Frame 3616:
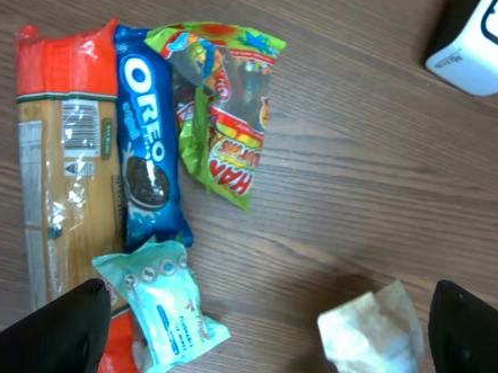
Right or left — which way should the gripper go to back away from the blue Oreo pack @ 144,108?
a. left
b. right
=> b. right
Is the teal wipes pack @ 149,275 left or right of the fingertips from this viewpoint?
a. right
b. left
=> b. left
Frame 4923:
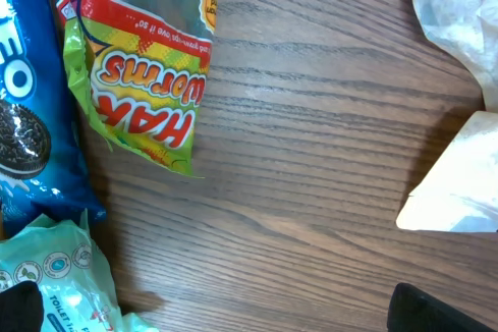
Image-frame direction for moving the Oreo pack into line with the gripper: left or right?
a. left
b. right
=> b. right
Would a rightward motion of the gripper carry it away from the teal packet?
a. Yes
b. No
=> a. Yes
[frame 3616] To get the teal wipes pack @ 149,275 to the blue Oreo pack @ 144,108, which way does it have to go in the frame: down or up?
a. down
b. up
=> b. up
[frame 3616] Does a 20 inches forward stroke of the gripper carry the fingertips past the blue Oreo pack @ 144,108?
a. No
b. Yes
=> b. Yes
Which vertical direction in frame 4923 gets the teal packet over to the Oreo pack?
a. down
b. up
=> b. up
